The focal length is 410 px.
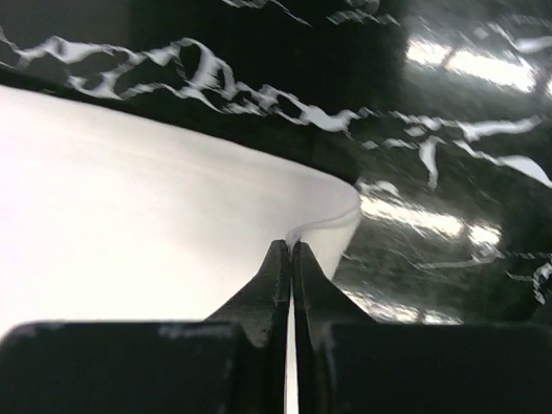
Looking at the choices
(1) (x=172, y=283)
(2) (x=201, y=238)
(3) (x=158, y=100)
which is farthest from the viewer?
(1) (x=172, y=283)

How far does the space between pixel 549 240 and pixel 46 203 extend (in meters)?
0.28

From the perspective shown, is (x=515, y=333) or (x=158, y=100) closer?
(x=515, y=333)

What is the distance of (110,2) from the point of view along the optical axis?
0.570 ft

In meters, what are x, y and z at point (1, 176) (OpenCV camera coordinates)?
(-0.169, -0.019, 0.259)

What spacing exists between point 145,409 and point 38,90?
21.1cm

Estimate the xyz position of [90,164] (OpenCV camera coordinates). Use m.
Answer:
(-0.105, -0.024, 0.237)

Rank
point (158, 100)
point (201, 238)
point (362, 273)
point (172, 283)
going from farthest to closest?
1. point (172, 283)
2. point (201, 238)
3. point (362, 273)
4. point (158, 100)

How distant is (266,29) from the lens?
0.17 metres

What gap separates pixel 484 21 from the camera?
0.488ft

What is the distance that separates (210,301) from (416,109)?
0.551ft

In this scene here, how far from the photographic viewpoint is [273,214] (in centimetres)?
21.4

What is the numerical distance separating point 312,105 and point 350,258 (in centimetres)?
8.2

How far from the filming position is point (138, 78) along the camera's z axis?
187mm

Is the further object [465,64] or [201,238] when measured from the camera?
[201,238]

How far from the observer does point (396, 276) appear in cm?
21.2

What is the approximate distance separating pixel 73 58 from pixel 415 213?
174mm

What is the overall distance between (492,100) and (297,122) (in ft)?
0.27

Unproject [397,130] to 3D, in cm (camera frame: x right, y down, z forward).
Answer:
(5.3, -3.3, 17.5)

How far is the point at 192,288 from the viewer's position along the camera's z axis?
26.1cm

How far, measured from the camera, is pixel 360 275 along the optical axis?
21.6 centimetres

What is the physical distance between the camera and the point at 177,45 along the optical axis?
0.18 meters
